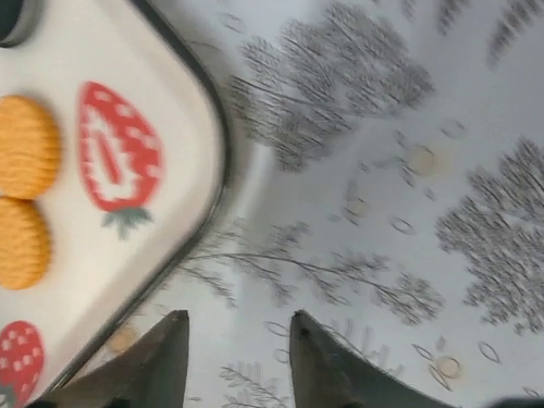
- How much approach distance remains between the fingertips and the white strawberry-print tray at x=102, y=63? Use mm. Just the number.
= 117
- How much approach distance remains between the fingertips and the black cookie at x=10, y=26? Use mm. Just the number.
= 138
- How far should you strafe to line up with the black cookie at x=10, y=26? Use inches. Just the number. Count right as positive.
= -4.2
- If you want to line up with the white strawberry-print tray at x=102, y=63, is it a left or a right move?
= left
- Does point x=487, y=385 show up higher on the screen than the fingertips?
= no
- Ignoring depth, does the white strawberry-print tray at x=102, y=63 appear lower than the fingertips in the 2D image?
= no
